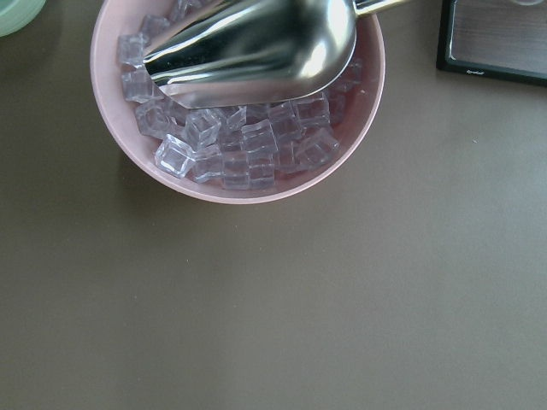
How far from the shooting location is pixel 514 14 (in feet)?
1.236

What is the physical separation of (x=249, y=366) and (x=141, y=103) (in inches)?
9.34

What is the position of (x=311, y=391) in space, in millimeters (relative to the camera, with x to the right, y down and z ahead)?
(32, 165, 346)

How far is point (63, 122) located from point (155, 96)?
114mm

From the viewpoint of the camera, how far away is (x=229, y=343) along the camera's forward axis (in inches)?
13.64

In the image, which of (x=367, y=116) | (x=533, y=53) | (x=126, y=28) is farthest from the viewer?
(x=533, y=53)

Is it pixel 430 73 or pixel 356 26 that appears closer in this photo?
pixel 356 26

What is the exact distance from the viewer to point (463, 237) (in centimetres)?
36.3

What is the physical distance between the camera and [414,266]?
0.358 meters

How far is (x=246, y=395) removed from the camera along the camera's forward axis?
0.343 m

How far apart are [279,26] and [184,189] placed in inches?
4.84

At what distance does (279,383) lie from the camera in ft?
1.133

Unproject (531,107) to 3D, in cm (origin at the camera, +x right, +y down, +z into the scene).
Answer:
(24.5, -9.2, 37.6)

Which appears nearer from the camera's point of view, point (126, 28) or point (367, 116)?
point (367, 116)

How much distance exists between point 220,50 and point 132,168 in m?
0.145

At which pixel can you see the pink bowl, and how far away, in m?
[239,184], 0.309 m

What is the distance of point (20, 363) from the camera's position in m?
0.338

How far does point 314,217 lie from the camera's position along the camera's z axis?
358mm
